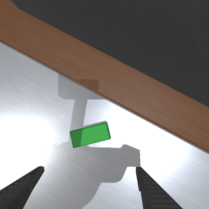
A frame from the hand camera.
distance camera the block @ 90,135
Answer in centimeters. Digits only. 21.7
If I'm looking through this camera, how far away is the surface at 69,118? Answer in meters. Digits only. 0.237
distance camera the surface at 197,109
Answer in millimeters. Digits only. 1029
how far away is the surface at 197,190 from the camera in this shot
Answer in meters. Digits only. 0.214
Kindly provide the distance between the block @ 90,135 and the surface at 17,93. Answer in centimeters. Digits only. 12.1
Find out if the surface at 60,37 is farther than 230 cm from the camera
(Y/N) N.
